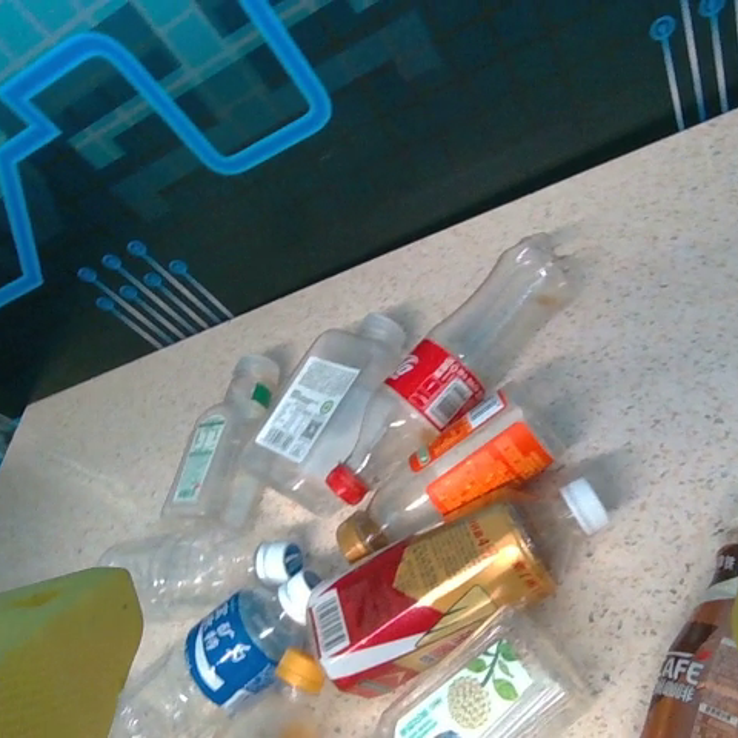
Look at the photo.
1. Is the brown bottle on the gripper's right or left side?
right
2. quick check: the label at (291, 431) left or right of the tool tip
left
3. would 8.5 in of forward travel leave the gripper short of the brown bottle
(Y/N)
N
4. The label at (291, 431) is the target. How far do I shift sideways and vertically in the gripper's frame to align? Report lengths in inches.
4.2 in to the left, 6.8 in down
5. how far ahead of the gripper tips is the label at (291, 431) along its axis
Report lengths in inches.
about 12.9 in
